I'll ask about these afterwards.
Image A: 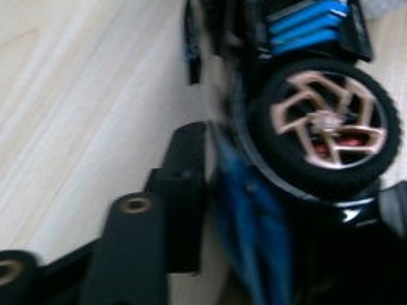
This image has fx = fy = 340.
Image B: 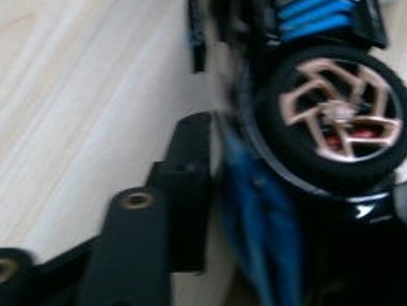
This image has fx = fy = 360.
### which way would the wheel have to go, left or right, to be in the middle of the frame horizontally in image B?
Left.

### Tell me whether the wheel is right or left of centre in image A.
Right.

